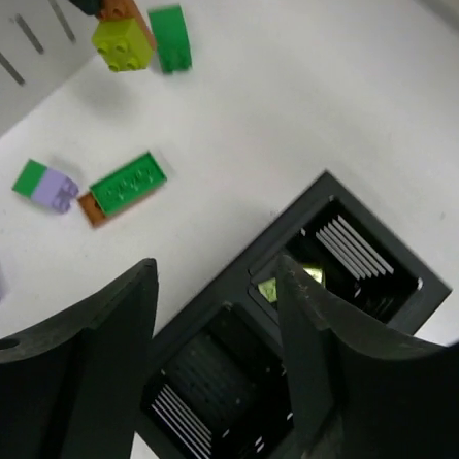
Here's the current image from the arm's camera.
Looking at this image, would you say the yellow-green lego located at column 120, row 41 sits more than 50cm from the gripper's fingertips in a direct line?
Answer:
Nope
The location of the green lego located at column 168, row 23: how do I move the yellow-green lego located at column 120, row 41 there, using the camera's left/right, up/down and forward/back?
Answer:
2.0cm right, then 5.5cm up, then 8.8cm forward
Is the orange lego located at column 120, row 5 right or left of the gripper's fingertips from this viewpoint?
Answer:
Left
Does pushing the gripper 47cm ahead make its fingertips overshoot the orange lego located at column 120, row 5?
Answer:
Yep
